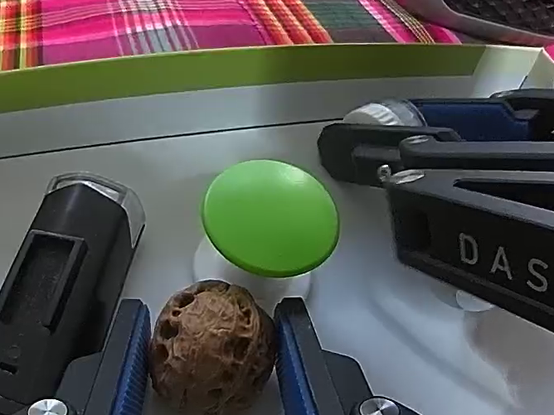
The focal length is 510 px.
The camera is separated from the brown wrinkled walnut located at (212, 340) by 0.10 m.
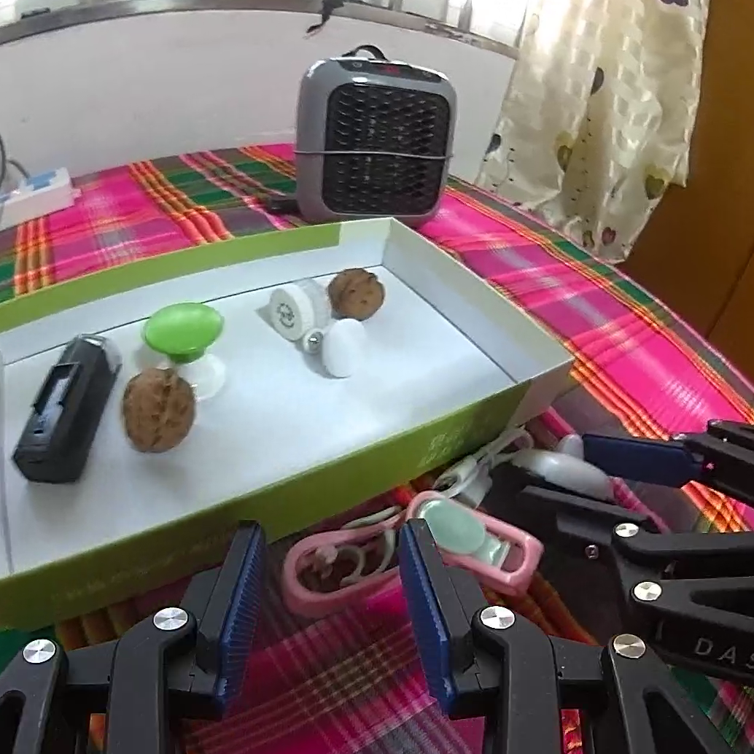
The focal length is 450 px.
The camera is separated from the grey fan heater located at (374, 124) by 0.26 m.
